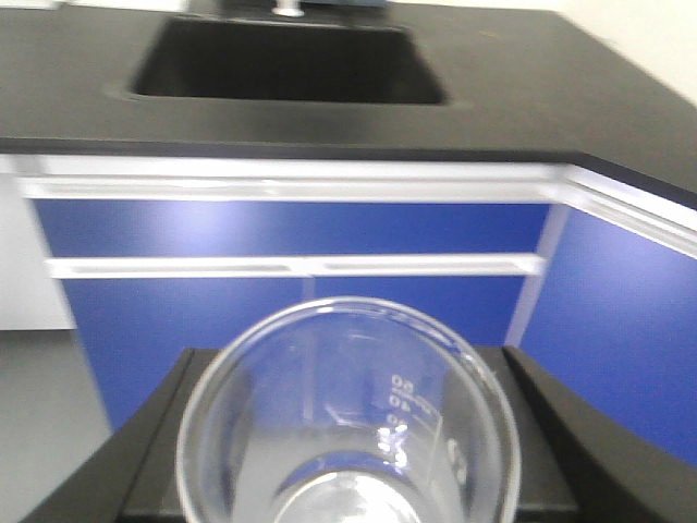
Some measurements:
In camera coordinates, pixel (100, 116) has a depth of 0.775 m.
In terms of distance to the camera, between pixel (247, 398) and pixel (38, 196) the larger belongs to pixel (38, 196).
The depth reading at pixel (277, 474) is 0.109 m.
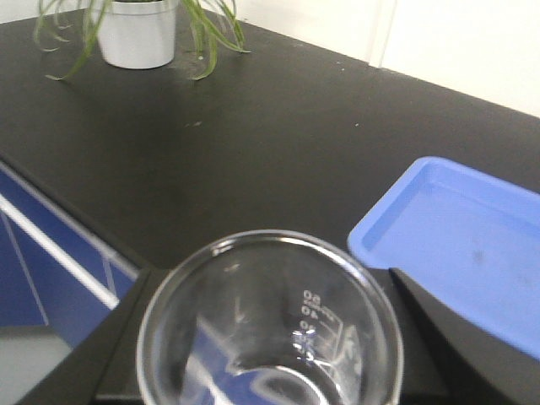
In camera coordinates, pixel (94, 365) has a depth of 0.080 m.
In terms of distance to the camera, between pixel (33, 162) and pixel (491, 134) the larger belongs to pixel (491, 134).
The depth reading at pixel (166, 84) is 0.821 m.
